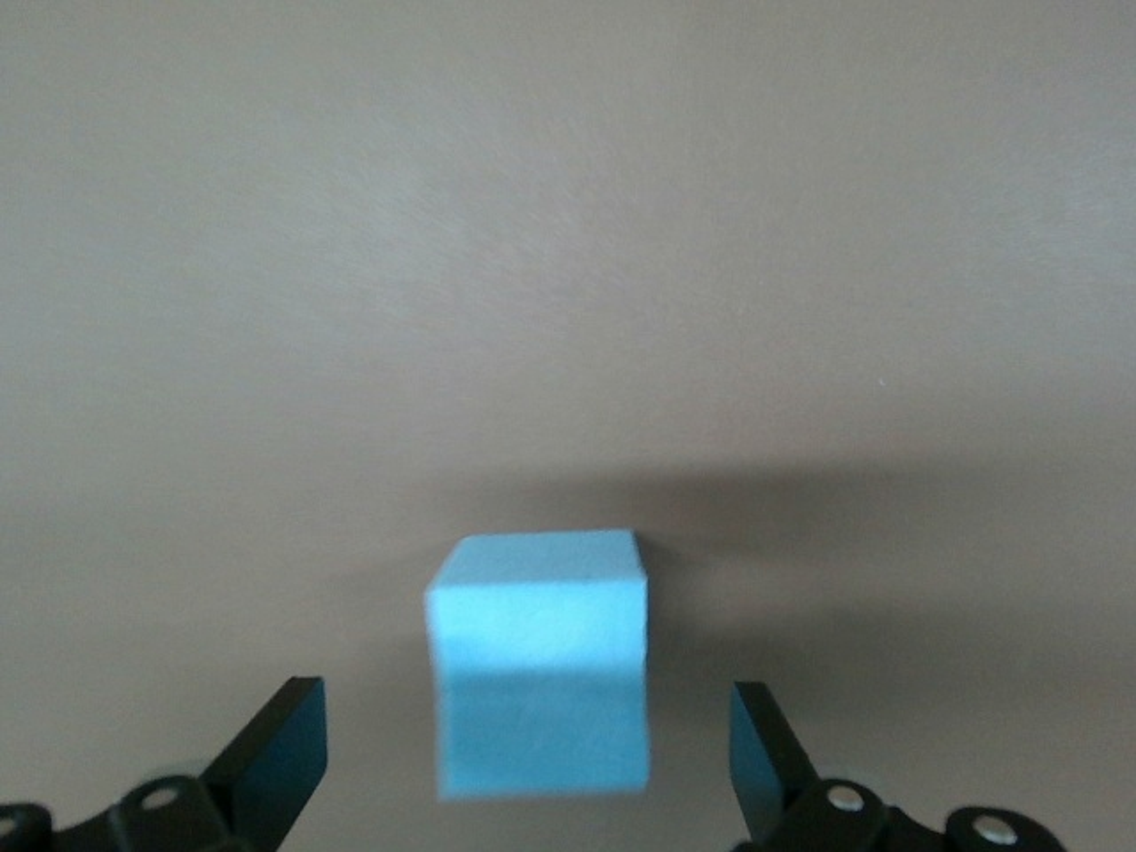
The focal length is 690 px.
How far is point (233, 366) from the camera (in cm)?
23.9
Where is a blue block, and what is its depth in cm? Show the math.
Location: (535, 613)
Endpoints: (435, 667), (645, 659)
Span in the image = √((645 − 435)² + (667 − 659)²) = 210 px
Physical span ≈ 5.4 cm
Distance from the camera = focal length × physical span ÷ span in the image = 690 × 5.4 ÷ 210 = 17.7 cm
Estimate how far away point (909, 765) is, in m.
0.26
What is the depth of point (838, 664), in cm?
25.2
